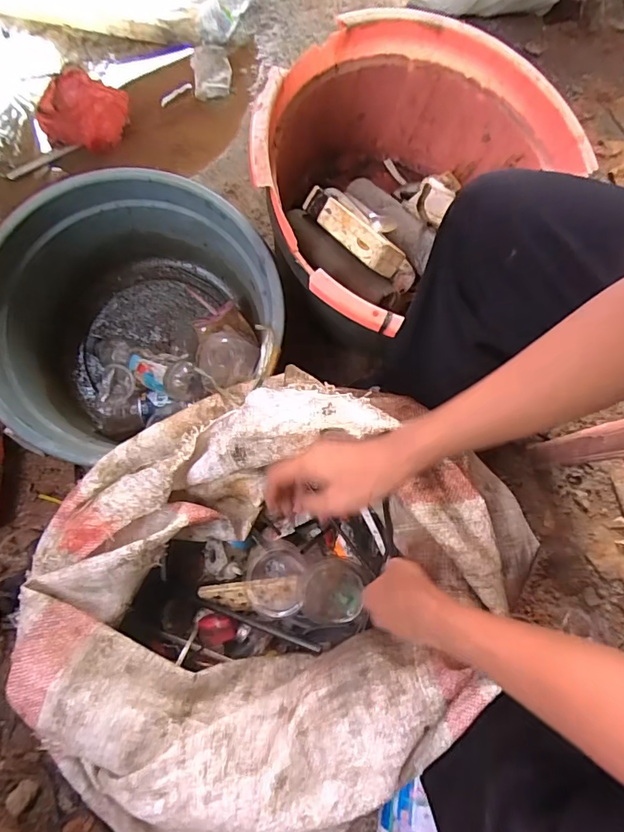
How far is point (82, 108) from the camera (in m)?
0.986
